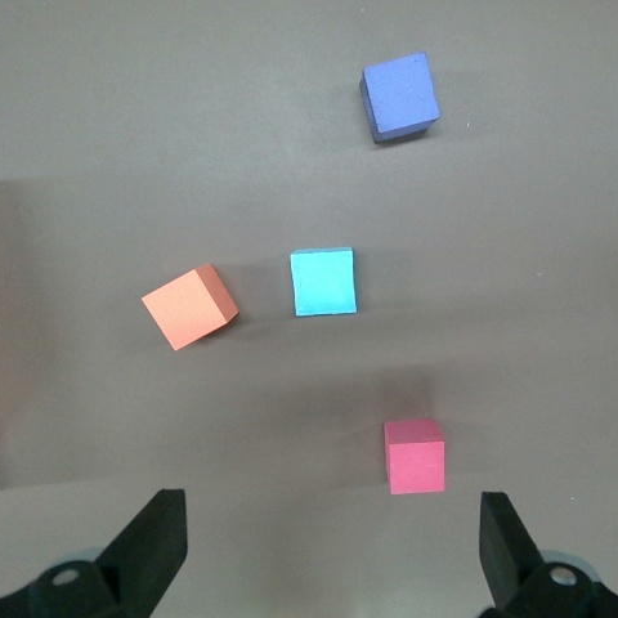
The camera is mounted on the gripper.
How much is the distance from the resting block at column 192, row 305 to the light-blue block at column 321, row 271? Approx. 0.126 metres
